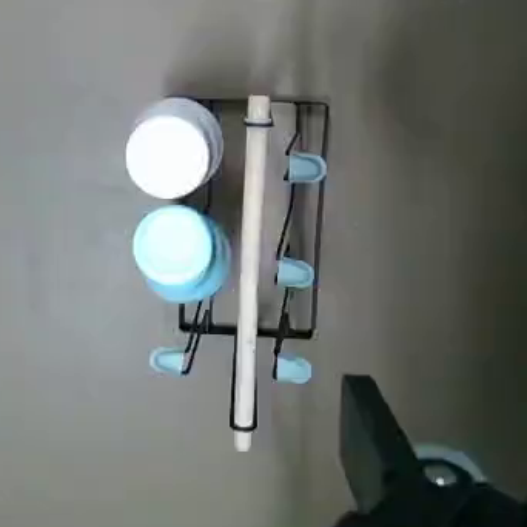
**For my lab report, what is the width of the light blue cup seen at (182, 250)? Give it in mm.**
64 mm

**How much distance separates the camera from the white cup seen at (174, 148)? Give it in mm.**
404 mm

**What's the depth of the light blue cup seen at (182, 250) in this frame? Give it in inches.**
16.6 in

